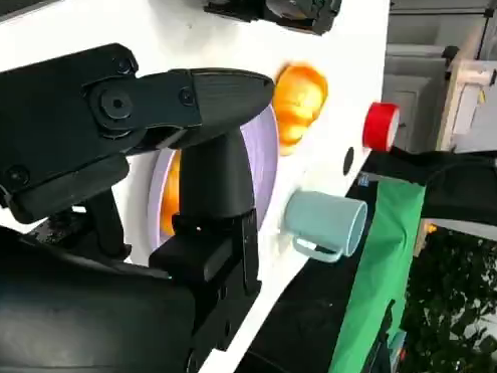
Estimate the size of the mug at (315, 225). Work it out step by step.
Physical span ≈ 11.1 cm
Opposite edges: (284, 219), (362, 235)
Span in the image = √((362 − 284)² + (235 − 219)²) = 80 px
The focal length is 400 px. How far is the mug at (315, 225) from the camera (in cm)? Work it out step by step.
Distance from the camera = focal length × physical span ÷ span in the image = 400 × 11.1 ÷ 80 = 55.5 cm
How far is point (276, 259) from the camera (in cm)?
57.6
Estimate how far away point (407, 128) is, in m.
2.272
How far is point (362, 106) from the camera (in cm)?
75.3
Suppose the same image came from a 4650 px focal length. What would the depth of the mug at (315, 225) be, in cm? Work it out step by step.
Distance from the camera = focal length × physical span ÷ span in the image = 4650 × 11.1 ÷ 80 = 645.2 cm
